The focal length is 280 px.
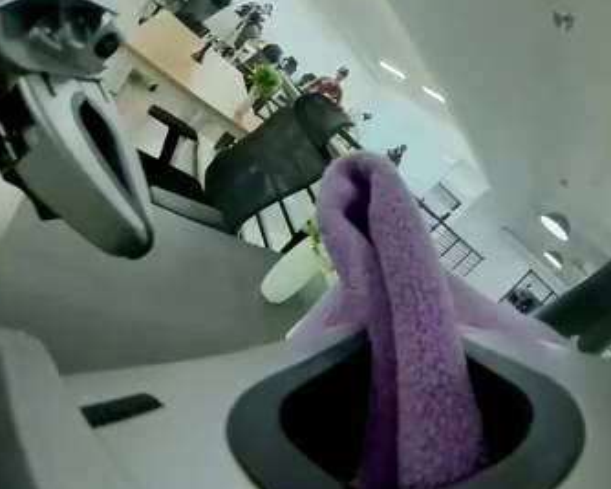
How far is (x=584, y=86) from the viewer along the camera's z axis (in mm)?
1472

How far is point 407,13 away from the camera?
186.4 centimetres

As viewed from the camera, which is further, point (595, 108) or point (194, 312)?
point (595, 108)

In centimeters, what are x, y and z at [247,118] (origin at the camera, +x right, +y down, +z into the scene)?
(-35.1, -67.3, 148.6)

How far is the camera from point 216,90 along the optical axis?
4.543 feet

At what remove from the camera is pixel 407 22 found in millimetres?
1952

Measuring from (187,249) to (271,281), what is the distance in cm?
18.7

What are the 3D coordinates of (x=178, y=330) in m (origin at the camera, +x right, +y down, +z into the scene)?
(-0.207, 0.139, 0.467)

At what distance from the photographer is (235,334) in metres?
0.539

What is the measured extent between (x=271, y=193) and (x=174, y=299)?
614 mm

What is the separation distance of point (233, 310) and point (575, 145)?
402.0cm

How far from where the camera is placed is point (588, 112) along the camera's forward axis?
1659 mm

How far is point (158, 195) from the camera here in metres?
0.751

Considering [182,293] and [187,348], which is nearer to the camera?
[187,348]

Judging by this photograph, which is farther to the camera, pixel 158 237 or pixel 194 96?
pixel 194 96

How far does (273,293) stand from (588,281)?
59.7 centimetres

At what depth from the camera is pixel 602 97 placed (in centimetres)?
136.1

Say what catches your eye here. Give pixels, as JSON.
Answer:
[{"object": "cloth", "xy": [396, 343]}]
